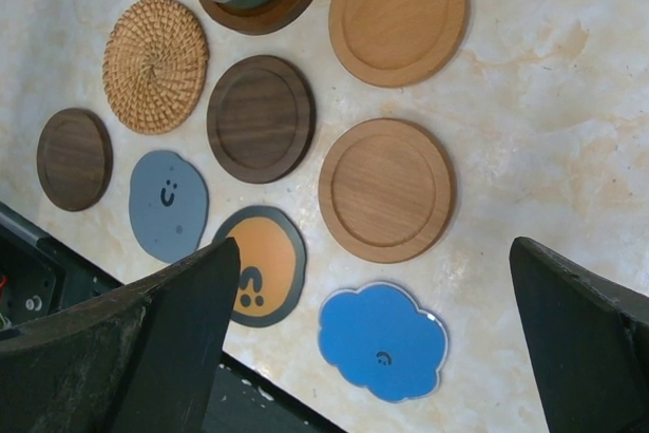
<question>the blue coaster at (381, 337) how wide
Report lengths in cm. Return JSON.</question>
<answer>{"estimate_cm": 8.7}</answer>
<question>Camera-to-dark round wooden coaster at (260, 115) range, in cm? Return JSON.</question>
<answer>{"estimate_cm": 31.9}</answer>
